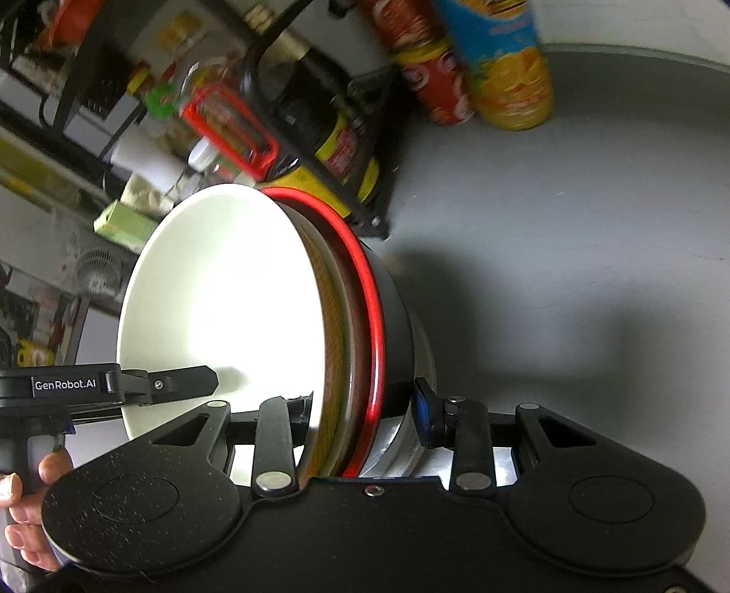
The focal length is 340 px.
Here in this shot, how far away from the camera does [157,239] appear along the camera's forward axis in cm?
14.7

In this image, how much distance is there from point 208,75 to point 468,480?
271 mm

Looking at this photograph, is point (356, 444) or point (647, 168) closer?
point (356, 444)

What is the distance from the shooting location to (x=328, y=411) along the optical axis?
0.098 meters

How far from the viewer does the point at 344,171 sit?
27.2 cm

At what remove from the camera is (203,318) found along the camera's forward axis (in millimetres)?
183

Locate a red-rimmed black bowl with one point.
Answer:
[393,329]

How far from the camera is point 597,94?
24.8 centimetres

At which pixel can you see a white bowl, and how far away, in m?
(219, 310), 0.184 m

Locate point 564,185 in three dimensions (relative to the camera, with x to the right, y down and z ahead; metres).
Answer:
(0.162, -0.101, 0.244)

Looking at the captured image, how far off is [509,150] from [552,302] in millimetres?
156

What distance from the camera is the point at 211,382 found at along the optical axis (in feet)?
0.572

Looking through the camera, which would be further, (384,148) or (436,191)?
(384,148)

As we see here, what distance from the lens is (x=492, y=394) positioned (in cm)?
22.4

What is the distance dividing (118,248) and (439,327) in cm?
135.0

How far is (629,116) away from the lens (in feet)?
0.738

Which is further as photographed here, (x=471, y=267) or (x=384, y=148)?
(x=384, y=148)

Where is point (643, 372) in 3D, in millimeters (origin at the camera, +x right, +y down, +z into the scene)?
(183, 47, 173)

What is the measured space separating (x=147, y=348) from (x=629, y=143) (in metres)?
0.408
